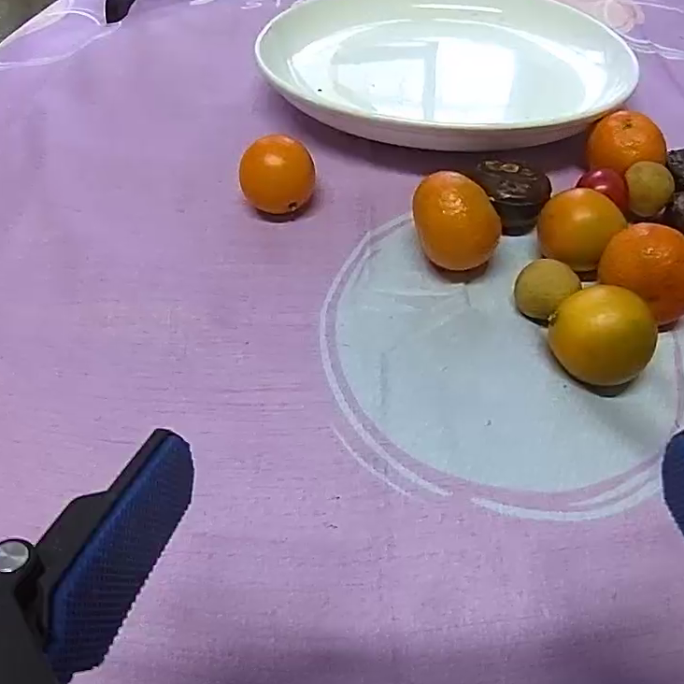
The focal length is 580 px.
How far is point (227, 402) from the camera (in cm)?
20.3
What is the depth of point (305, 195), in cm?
27.2
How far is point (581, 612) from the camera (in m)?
0.15
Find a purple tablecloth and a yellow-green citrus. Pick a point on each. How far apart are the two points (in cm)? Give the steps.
Purple tablecloth: pixel (79, 240), depth ≈ 25.9 cm
Yellow-green citrus: pixel (602, 334), depth ≈ 19.6 cm
Gap across the image ≈ 24.5 cm
Depth gap = 25.9 - 19.6 = 6.3 cm
Distance = √(gap across the image² + depth gap²) = √(24.5² + 6.3²) = 25.3 cm
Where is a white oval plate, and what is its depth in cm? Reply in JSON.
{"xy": [322, 35], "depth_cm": 40.3}
